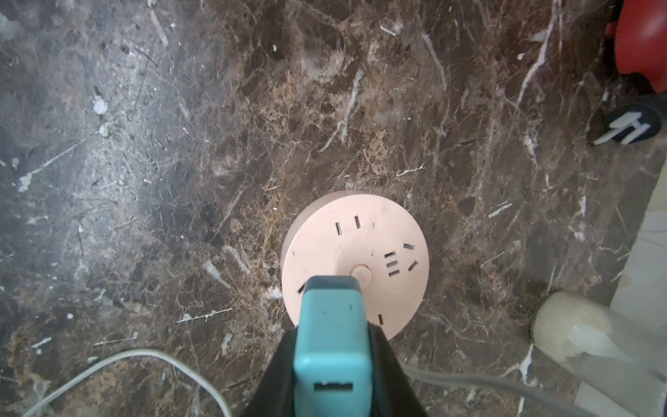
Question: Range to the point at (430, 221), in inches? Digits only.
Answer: 7.5

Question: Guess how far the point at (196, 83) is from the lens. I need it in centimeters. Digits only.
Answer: 14.2

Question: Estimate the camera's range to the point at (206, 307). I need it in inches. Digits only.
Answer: 6.3

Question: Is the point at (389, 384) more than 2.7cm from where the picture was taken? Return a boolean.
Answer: true

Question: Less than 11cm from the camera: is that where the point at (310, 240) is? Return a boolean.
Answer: false

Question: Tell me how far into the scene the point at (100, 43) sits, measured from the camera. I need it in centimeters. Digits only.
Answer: 12.9

